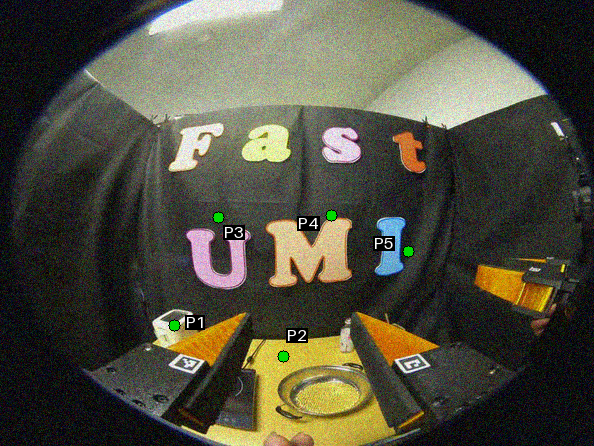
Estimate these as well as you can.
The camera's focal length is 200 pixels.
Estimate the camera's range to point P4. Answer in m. 0.789 m
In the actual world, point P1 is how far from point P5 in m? 1.054 m
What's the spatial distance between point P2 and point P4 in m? 0.688 m
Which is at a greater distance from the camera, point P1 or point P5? point P5
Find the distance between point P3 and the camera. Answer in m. 0.789 m
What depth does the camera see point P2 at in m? 0.620 m
